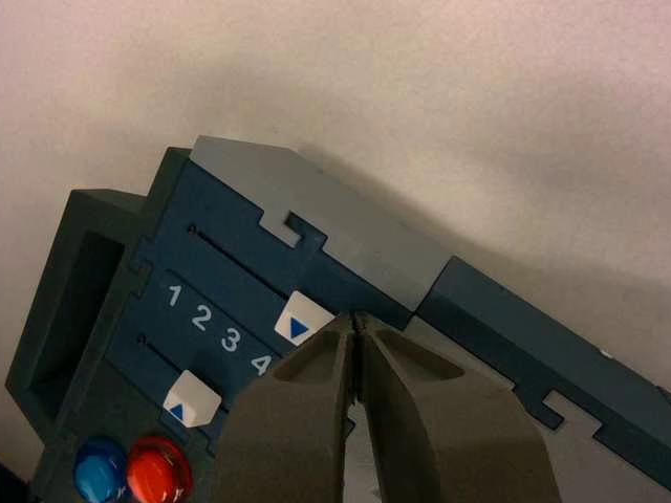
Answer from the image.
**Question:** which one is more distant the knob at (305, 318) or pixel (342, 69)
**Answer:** Pixel (342, 69)

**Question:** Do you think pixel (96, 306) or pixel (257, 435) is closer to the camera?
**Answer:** Pixel (257, 435)

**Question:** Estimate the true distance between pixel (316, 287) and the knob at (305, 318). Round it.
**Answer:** 0.01 m

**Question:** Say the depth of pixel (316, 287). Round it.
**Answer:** 0.15 m

